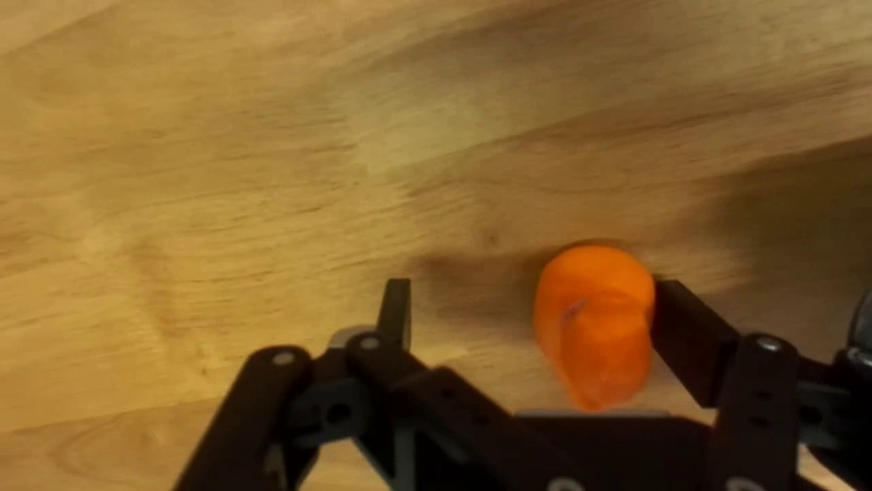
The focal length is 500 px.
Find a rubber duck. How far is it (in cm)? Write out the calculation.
Position in the image: (599, 327)
Edges: (533, 323), (651, 331)
Size in pixels = sqrt((651 - 533)^2 + (331 - 323)^2) = 118 px
Physical size ≈ 3.5 cm
Depth = focal length * physical size / size in pixels = 500 * 3.5 / 118 = 14.8 cm
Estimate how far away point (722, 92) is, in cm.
14.0
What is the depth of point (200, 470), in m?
0.080
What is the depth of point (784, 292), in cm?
15.8
